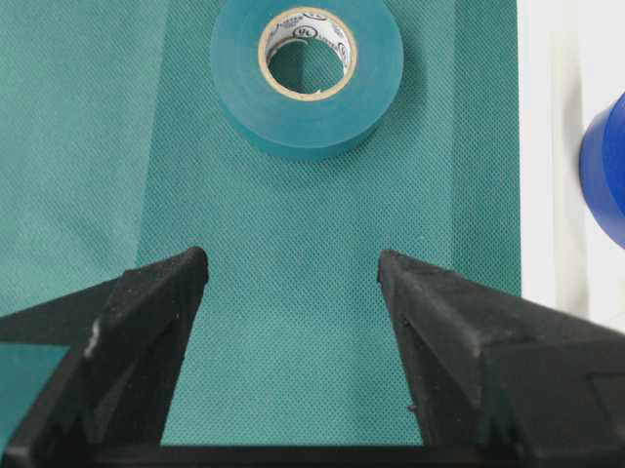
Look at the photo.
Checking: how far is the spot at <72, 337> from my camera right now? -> 9.1 cm
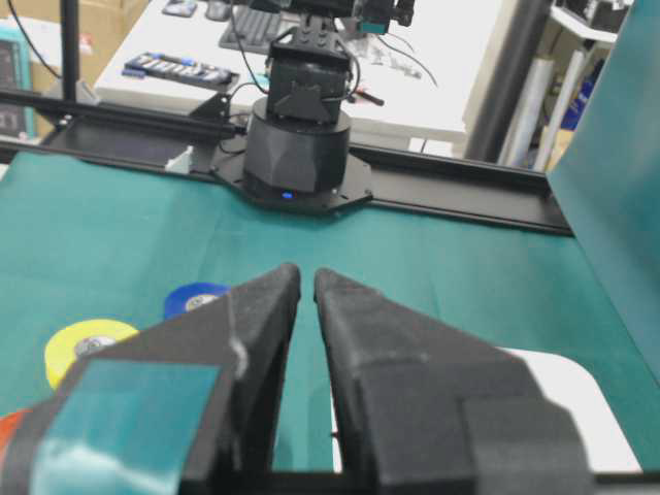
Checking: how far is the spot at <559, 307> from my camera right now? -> 72.0 cm
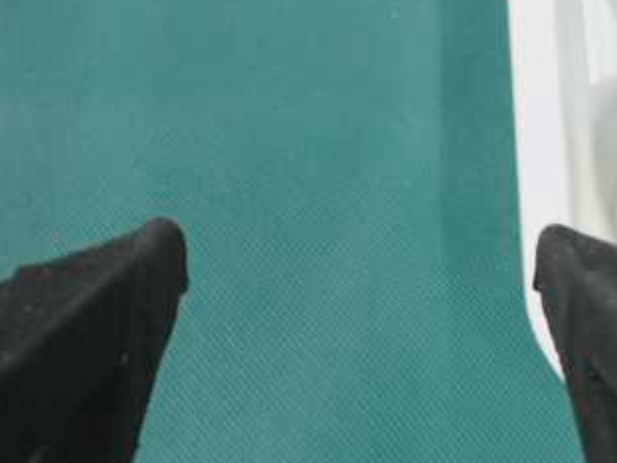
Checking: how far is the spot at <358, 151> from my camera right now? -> 32.4 cm
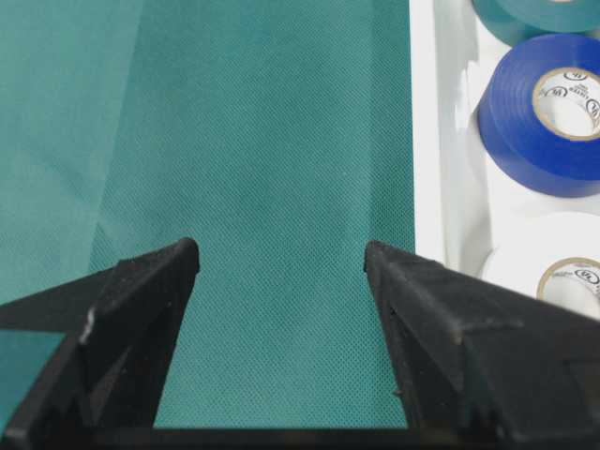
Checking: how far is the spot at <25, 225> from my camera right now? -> 26.9 cm
